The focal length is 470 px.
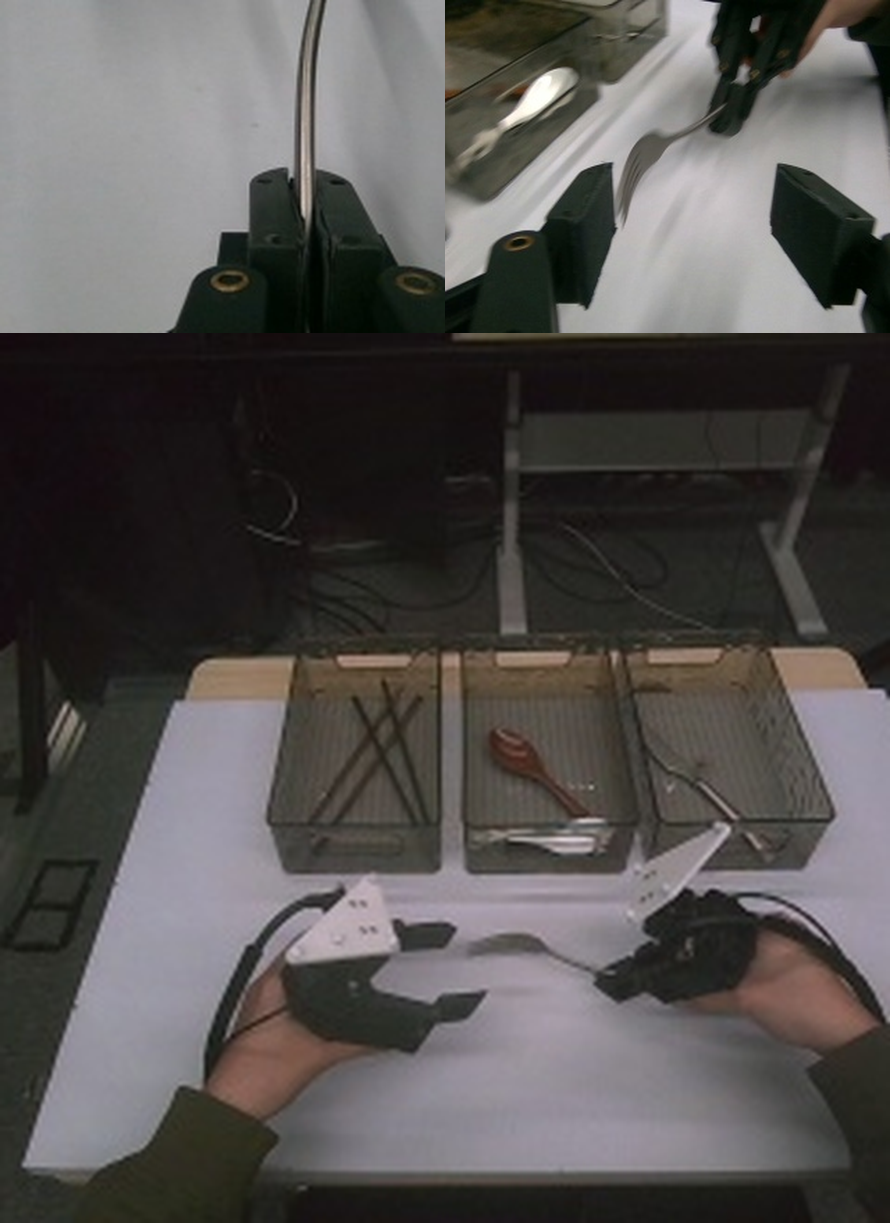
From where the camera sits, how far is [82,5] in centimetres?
17.0

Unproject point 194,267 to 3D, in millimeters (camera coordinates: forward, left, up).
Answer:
(130, 8, -28)

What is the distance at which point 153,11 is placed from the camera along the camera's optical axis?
0.533 feet

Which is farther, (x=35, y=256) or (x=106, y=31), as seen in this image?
(x=106, y=31)

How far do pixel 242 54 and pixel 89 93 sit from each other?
52mm

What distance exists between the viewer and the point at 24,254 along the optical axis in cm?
14.1

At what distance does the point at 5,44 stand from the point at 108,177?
68 mm

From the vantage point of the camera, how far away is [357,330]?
0.07m

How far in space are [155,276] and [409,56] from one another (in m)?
0.10

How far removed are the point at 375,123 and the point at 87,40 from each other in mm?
101

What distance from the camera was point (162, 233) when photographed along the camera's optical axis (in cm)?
13.5

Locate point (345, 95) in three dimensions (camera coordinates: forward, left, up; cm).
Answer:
(13.9, -3.7, 2.1)

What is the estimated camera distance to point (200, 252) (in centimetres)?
13.1

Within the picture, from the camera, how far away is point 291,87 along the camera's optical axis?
0.470 feet

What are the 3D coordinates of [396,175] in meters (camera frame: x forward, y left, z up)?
(0.128, -0.049, -0.002)

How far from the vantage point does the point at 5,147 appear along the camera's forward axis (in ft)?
0.51

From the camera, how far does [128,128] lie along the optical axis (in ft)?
0.49

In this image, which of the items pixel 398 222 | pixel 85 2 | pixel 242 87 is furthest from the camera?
pixel 85 2

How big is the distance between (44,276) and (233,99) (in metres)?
0.08

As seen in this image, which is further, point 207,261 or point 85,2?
point 85,2

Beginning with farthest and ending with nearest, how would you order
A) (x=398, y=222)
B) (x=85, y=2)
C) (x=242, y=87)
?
(x=85, y=2) > (x=242, y=87) > (x=398, y=222)

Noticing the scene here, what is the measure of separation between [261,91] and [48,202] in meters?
0.07

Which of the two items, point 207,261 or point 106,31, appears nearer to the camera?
point 207,261
